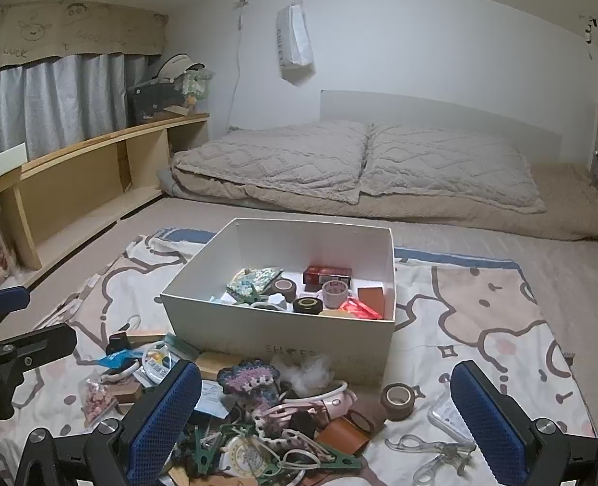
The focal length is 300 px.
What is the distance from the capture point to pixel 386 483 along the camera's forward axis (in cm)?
21.5

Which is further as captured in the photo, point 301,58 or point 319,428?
point 301,58

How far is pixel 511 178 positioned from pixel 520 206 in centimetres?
10.8

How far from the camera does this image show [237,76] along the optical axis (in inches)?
48.44

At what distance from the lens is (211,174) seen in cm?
102.4

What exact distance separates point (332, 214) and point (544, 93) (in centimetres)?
115.9

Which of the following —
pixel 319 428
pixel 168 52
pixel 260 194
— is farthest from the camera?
pixel 168 52

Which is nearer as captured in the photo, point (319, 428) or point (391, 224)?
point (319, 428)

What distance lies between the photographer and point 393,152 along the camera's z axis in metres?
0.948

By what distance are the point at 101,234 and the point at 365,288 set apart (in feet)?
2.732

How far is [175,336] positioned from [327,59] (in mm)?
1209

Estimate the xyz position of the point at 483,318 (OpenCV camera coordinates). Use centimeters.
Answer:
(32.1, 12.6, 43.3)

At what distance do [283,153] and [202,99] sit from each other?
0.589 meters

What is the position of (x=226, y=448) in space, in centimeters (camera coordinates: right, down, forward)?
(-7.7, 19.8, 23.4)

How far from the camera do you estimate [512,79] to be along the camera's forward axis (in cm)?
90.5

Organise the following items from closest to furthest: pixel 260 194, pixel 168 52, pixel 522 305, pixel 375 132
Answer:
pixel 522 305 → pixel 260 194 → pixel 375 132 → pixel 168 52

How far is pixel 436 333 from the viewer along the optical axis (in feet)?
1.363

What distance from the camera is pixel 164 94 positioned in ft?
3.645

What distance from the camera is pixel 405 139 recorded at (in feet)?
3.208

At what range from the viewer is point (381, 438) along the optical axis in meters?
0.265

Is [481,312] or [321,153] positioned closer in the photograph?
[481,312]

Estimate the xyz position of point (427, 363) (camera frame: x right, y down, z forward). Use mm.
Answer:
(179, 166, 361)

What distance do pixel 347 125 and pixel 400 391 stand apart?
3.435 ft
